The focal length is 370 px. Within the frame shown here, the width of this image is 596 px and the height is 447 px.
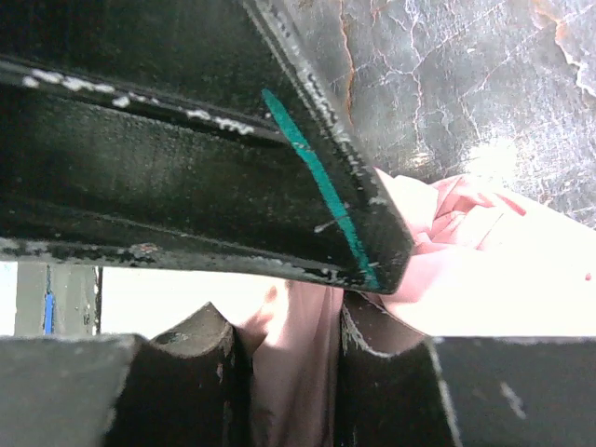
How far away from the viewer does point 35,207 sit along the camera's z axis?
56 millimetres

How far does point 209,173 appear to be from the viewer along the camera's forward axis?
0.195ft

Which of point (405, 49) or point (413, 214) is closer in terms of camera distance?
point (413, 214)

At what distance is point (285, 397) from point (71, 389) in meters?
0.055

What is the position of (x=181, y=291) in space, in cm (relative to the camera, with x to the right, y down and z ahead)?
(-6.5, 3.7, 20.5)

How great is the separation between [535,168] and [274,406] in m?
0.107

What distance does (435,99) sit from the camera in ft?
0.441

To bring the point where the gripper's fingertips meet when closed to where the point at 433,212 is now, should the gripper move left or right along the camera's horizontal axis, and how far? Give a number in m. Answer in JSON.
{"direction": "right", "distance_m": 0.045}

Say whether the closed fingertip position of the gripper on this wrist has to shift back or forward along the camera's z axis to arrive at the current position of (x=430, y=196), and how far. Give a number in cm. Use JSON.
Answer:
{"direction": "back", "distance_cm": 3.2}

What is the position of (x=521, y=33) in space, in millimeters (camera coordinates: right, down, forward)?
(75, -63, 120)

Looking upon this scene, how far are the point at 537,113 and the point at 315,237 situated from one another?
0.317ft

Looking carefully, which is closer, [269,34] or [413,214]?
[269,34]

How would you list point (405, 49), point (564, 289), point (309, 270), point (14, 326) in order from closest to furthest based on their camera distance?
point (309, 270) < point (564, 289) < point (405, 49) < point (14, 326)

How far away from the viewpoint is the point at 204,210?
0.063 meters

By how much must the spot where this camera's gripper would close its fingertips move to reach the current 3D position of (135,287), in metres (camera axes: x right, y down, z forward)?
(-0.099, 0.022, 0.079)

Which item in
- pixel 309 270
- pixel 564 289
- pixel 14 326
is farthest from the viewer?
pixel 14 326

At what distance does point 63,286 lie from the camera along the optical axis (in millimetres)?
273

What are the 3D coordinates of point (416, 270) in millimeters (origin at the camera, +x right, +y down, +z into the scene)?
(31, 12, 94)

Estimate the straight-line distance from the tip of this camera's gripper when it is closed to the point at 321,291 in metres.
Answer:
0.061

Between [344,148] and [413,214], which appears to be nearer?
[344,148]

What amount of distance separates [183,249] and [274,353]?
32 mm

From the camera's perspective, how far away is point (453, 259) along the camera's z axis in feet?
0.315

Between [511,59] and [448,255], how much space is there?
0.247 ft

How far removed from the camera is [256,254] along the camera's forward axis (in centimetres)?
6.7

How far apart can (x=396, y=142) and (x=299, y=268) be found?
90mm

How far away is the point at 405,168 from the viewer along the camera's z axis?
139 mm

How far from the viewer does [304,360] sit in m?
0.080
